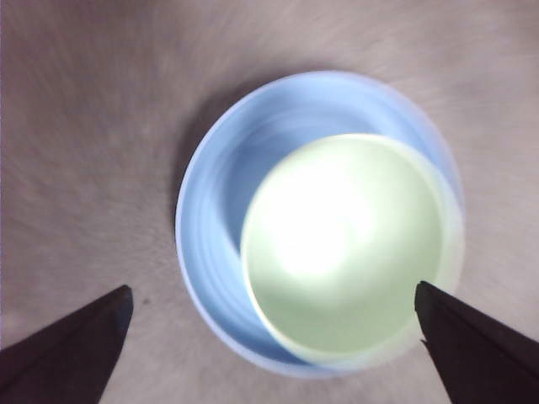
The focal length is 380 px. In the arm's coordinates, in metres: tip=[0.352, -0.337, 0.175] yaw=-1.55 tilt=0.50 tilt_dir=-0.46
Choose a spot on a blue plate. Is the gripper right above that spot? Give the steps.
Blue plate: pixel (296, 109)
Spot straight below the gripper: (228, 262)
Offset right in the picture ≈ 0.048 m
Offset up in the picture ≈ 0.106 m
Picture right, in the arm's axes = (cos(yaw), sin(yaw)) = (cos(-1.55), sin(-1.55)) = (0.021, -1.000)
Picture up, in the arm's axes = (-sin(yaw), cos(yaw)) = (1.000, 0.021)
Move = offset right × picture right + offset up × picture up = 0.048 × (0.021, -1.000) + 0.106 × (1.000, 0.021) = (0.107, -0.046) m
Target = tip + move = (0.352, -0.337) + (0.107, -0.046) = (0.459, -0.383) m
Length of the move = √(0.107² + (-0.046)²) = 0.116 m
Lined up (within 0.02 m)? 0.116 ≥ 0.02, so no
